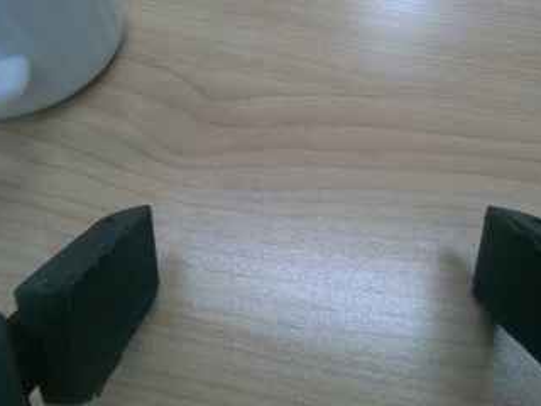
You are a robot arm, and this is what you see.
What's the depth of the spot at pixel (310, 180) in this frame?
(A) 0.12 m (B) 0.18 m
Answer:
A
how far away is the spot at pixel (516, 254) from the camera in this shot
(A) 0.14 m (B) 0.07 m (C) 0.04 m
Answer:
B
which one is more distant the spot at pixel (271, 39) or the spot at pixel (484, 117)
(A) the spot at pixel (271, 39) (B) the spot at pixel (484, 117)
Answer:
A
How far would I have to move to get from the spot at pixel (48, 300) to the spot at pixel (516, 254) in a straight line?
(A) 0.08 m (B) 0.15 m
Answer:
A
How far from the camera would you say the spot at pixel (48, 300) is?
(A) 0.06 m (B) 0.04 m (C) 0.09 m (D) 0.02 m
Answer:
A
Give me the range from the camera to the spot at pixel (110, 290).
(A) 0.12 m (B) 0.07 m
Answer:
B
